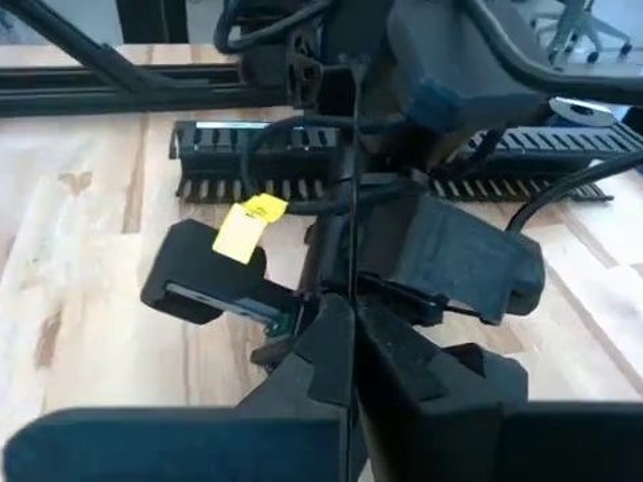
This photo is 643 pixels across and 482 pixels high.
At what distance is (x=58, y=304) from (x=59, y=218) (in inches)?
3.59

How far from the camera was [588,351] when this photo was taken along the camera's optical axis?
0.961 ft

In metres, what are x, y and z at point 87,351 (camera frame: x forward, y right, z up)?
(0.260, -0.143, -0.067)

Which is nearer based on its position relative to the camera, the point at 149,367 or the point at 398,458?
the point at 398,458

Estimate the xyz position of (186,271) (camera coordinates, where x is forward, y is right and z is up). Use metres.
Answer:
(0.175, -0.055, -0.012)

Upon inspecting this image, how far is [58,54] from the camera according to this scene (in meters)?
0.536

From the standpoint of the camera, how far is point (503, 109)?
0.150m

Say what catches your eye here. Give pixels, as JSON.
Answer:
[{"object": "thin black zip tie", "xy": [355, 201]}]

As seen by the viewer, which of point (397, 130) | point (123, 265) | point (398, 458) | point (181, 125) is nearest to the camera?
point (398, 458)

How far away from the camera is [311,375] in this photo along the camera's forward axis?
65mm

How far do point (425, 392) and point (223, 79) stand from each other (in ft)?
1.656

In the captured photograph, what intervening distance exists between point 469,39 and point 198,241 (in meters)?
0.129

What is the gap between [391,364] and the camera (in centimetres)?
7.0

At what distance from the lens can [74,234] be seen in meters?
0.330

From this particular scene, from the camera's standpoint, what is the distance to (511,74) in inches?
5.58

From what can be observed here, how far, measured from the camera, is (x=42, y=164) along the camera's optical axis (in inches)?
15.37

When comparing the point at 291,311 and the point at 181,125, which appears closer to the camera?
the point at 291,311
